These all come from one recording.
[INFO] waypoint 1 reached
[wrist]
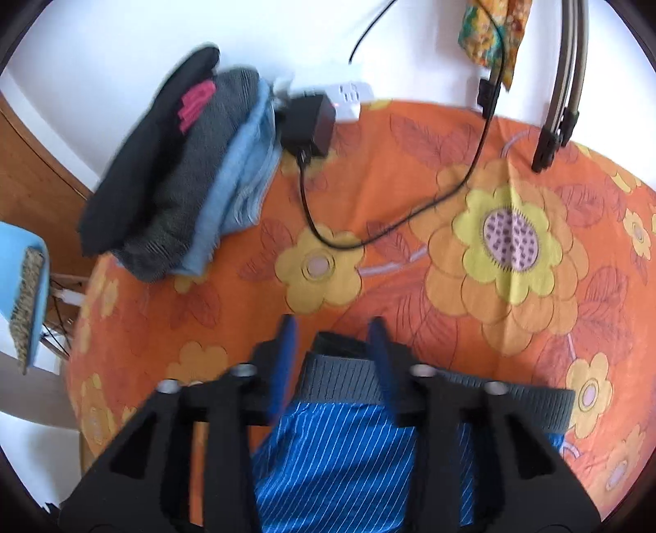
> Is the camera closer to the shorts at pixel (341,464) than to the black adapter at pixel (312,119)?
yes
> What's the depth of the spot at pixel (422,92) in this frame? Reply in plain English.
It's roughly 24.3 centimetres from the lens.
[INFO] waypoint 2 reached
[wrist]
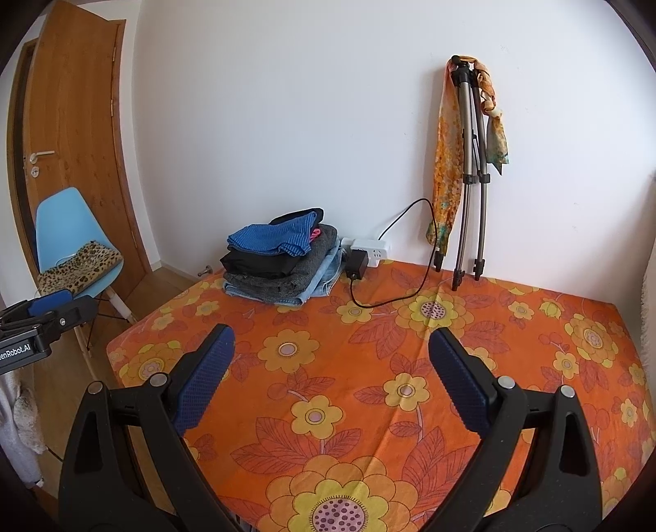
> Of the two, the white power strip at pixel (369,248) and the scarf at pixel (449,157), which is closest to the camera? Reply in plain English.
The scarf is the nearer one.
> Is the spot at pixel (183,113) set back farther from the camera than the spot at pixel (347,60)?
yes
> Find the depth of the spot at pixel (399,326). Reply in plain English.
Depth: 43.8 centimetres.
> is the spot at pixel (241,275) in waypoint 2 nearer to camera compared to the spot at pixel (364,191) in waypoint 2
yes
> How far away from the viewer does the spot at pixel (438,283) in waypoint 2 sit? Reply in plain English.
Depth: 55.1 centimetres.
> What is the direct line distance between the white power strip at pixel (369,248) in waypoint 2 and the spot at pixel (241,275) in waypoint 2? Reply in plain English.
Estimated: 31.1 centimetres.
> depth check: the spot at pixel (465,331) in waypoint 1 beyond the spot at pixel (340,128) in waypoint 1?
no
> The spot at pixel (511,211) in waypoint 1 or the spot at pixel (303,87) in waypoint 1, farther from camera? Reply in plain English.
the spot at pixel (303,87) in waypoint 1
